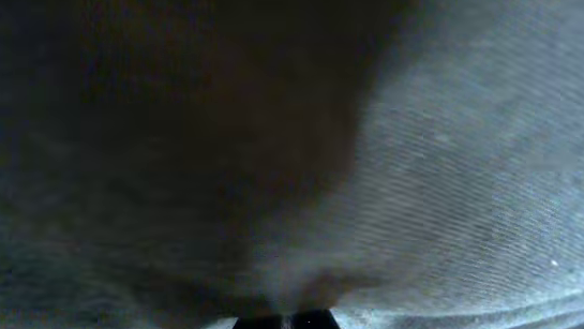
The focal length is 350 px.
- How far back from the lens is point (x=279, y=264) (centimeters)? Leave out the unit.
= 8.1
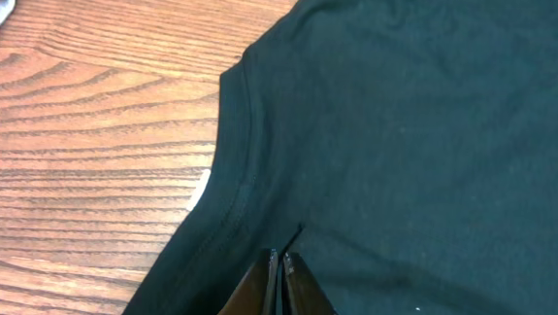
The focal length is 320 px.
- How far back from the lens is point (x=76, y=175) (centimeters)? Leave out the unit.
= 18.3
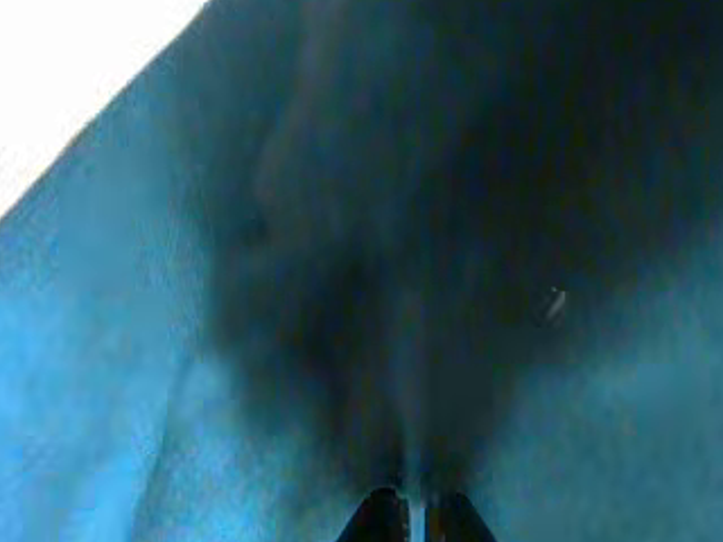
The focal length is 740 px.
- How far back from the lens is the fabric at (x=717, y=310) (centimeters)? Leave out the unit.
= 8.7
